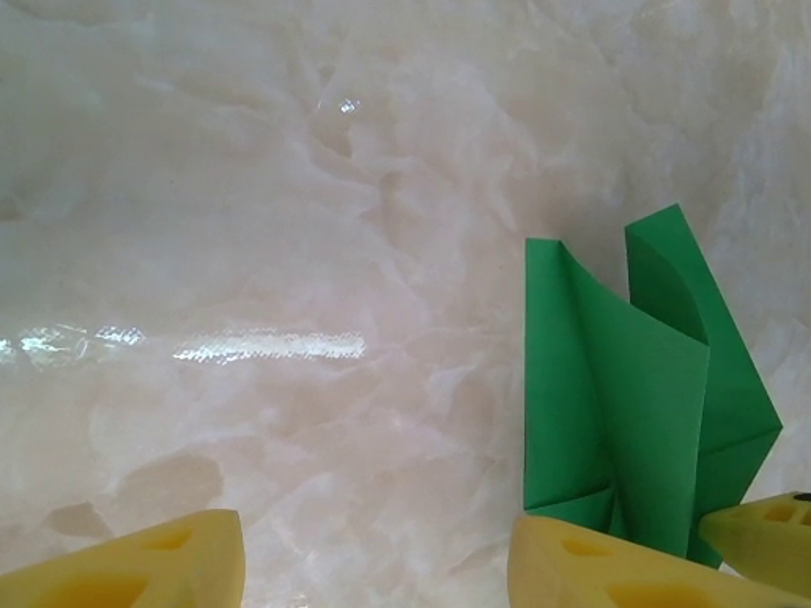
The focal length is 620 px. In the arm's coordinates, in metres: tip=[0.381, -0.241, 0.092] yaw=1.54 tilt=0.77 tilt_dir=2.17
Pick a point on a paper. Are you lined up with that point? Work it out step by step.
Paper: pixel (635, 392)
Where the gripper would land if it went straight down: (191, 447)
Offset right in the image ≈ 0.145 m
Offset up in the image ≈ 0.004 m
Image right, in the arm's axes = (cos(yaw), sin(yaw)) = (cos(1.54), sin(1.54)) = (0.031, 1.000)
Image up, in the arm's axes = (-sin(yaw), cos(yaw)) = (-1.000, 0.031)
Move = offset right * image right + offset up * image up = 0.145 * (0.031, 1.000) + 0.004 * (-1.000, 0.031) = (0.000, 0.145) m
Target = tip + move = (0.381, -0.241) + (0.000, 0.145) = (0.381, -0.096) m
Length of the move = sqrt(0.000^2 + 0.145^2) = 0.145 m
Lined up (within 0.02 m)? 0.145 >= 0.02, so no
